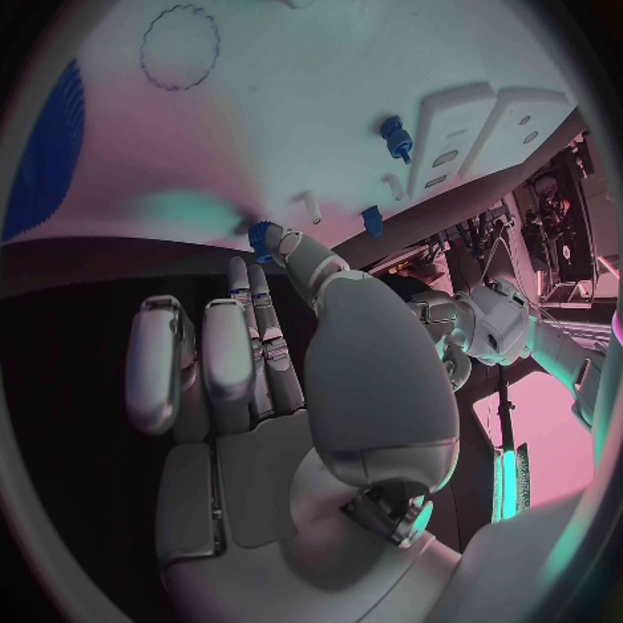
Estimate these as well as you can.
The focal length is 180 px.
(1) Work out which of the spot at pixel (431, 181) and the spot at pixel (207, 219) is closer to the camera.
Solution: The spot at pixel (207, 219)
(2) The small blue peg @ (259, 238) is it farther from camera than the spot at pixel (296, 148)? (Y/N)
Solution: Y
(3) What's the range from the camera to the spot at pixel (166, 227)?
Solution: 8.2 centimetres
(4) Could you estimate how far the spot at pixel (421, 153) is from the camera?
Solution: 9.4 centimetres
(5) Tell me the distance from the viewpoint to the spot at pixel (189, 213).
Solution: 8.4 centimetres
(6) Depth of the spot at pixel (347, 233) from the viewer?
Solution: 23.5 centimetres
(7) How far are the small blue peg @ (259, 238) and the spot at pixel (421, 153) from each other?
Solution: 12.7 centimetres
